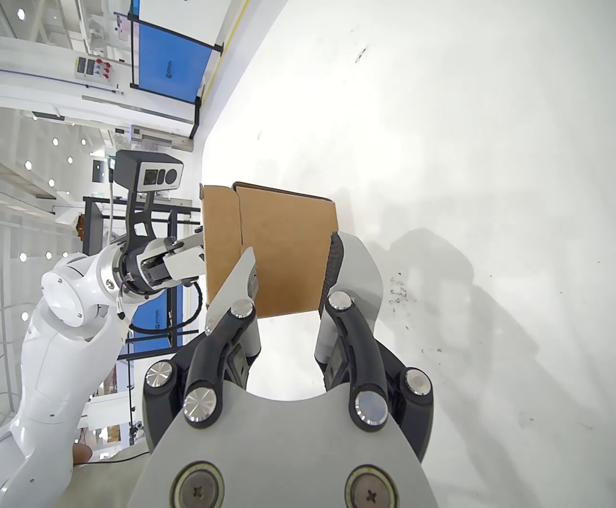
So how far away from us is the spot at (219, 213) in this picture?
13.6 centimetres
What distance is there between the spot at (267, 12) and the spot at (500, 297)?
248.8 centimetres
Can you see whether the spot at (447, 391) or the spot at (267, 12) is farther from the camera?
the spot at (267, 12)
